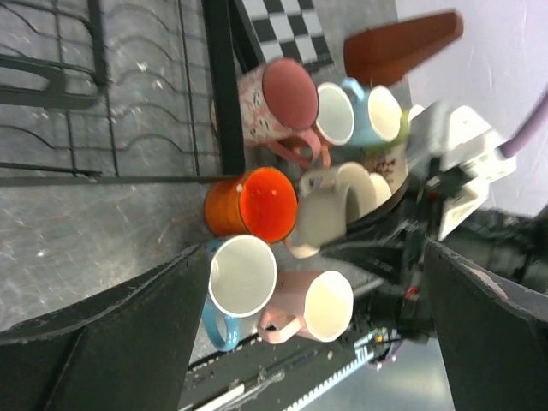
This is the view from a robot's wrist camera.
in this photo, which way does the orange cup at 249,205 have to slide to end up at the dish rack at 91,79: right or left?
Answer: Left
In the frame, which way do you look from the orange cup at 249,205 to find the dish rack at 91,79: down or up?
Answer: Up
